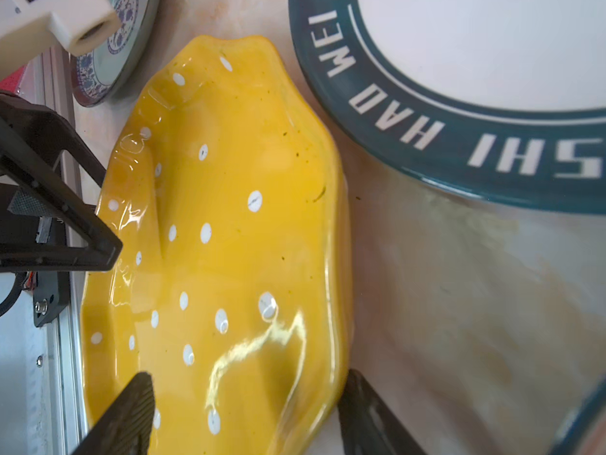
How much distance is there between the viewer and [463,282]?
110mm

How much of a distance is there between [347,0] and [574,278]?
11.1 centimetres

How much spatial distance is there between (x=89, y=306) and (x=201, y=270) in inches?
3.73

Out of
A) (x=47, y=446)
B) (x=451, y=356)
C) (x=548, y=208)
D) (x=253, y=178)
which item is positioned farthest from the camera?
(x=47, y=446)

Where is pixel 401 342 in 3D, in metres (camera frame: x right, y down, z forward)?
(0.031, 0.035, 0.118)

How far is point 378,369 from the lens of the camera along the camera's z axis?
0.12 m

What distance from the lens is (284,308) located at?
4.29 inches

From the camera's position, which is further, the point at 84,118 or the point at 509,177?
the point at 84,118

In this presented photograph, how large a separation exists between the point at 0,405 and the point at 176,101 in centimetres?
44.1

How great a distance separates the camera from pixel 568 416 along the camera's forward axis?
0.318 feet

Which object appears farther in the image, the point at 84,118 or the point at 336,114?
the point at 84,118

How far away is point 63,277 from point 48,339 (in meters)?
0.06

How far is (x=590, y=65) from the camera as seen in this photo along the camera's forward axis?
97 millimetres

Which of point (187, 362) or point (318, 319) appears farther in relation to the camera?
point (187, 362)

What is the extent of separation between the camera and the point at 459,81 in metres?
0.11

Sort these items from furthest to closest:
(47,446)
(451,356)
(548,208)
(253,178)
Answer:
(47,446)
(253,178)
(451,356)
(548,208)

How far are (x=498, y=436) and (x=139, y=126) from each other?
197 millimetres

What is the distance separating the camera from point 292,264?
110mm

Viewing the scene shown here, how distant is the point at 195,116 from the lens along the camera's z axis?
0.16 metres

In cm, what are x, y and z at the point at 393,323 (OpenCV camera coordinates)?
(2.9, 3.0, 12.0)

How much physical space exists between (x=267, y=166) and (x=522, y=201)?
0.08 meters

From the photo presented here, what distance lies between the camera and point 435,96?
4.33 inches

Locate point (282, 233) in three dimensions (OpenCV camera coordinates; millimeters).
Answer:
(-8, 2, 116)
